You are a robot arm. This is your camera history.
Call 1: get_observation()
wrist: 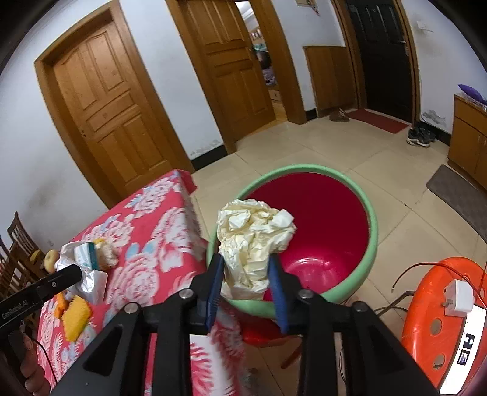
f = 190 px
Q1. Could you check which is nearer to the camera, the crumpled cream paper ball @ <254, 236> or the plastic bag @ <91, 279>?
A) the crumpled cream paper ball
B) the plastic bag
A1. A

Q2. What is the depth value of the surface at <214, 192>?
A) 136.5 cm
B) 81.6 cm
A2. A

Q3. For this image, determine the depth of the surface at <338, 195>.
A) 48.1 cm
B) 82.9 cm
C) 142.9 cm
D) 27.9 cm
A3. D

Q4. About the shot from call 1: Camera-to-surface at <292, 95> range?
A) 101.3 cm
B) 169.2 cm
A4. B

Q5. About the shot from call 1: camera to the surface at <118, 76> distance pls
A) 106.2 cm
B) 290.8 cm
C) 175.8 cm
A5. A

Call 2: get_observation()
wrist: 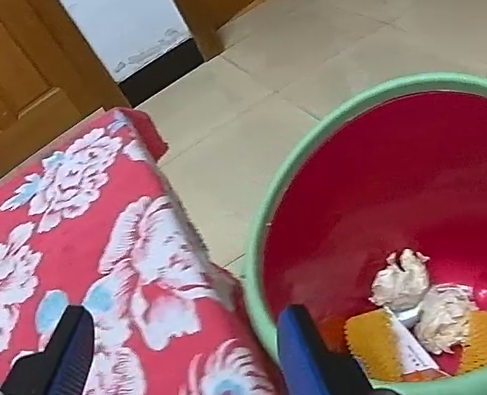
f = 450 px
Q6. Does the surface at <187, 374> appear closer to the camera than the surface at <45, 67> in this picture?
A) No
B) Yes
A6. B

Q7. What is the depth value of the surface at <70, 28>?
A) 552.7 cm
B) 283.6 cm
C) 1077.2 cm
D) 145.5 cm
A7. D

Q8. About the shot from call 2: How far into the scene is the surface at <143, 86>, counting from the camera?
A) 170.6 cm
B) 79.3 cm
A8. A

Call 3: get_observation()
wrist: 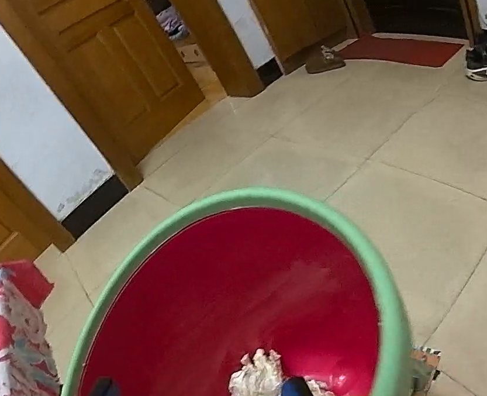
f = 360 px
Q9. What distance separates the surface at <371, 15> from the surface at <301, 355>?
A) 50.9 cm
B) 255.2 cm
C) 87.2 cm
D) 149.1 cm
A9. B

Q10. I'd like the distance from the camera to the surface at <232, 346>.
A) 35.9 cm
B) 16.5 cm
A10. A

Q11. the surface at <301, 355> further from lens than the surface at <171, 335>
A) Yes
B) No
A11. A

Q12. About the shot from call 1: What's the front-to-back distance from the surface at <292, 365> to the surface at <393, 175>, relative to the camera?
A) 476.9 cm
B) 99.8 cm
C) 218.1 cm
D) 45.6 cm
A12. D

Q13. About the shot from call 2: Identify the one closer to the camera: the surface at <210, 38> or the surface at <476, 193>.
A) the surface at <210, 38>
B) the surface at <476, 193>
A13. B

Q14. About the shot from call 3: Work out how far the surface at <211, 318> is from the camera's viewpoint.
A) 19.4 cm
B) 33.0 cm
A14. B

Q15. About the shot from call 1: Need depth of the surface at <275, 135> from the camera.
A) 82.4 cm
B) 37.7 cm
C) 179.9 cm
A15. C

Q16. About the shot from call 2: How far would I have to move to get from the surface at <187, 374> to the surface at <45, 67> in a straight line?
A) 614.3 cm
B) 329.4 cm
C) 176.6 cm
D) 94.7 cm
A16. C

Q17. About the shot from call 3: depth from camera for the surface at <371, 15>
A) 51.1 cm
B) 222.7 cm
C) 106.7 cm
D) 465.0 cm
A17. B

